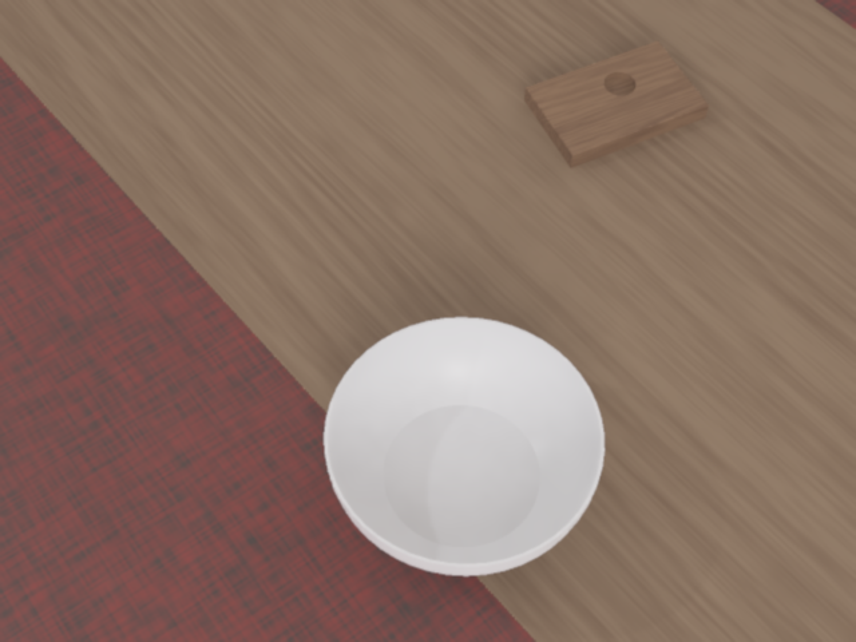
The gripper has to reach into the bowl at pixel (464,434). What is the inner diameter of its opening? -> Approximately 11.1 centimetres
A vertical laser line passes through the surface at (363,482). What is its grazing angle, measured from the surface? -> Approximately 49 degrees
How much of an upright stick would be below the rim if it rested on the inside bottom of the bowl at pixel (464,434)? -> Approximately 3.5 centimetres
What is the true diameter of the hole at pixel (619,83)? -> Approximately 1.7 centimetres
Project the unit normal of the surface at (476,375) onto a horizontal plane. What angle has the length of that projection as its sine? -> Approximately 43 degrees
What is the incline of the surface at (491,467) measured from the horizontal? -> Approximately 0 degrees
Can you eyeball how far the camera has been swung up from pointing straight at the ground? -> Approximately 33 degrees
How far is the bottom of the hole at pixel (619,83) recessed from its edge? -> Approximately 0.4 centimetres
